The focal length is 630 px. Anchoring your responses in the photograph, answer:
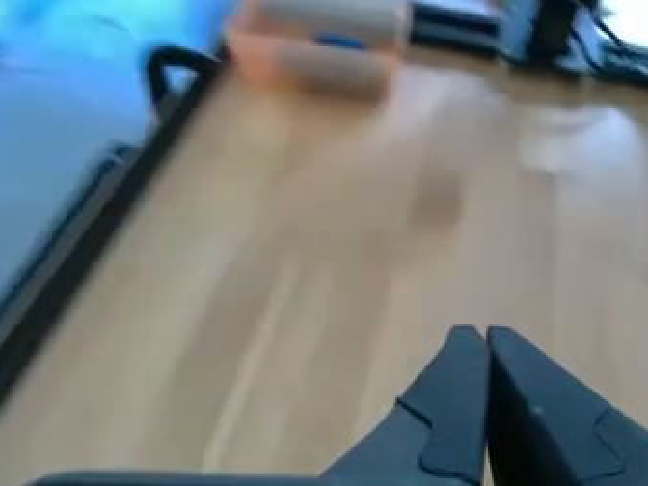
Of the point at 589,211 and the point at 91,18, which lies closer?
the point at 589,211

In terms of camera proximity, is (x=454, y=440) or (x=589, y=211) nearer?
(x=454, y=440)

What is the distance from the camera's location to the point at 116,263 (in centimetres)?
54.4

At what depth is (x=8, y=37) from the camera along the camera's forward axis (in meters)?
2.215

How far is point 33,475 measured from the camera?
43.1 centimetres

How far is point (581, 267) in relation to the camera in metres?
0.549

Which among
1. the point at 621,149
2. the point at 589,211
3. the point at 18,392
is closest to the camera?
the point at 18,392

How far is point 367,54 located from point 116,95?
1.521m

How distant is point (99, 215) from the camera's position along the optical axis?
22.17 inches

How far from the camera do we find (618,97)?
0.730 metres

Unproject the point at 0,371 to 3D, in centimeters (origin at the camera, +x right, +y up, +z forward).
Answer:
(-22.2, -9.0, 47.5)

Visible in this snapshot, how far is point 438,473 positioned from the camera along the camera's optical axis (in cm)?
5.8

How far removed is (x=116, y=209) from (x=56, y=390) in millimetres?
172

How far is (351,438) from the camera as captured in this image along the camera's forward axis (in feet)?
1.456

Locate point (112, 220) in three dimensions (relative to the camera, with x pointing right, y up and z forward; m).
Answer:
(-0.178, 0.019, 0.572)

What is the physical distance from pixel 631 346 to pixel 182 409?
35.9 cm

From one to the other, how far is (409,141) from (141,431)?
0.383 m

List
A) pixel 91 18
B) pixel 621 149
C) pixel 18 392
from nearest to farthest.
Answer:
pixel 18 392
pixel 621 149
pixel 91 18

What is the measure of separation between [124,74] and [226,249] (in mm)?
1704

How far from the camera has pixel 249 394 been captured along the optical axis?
18.41 inches

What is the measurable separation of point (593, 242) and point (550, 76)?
11.03 inches

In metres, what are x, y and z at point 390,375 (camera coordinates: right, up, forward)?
(0.052, -0.101, 0.477)

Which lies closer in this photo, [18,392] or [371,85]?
[18,392]
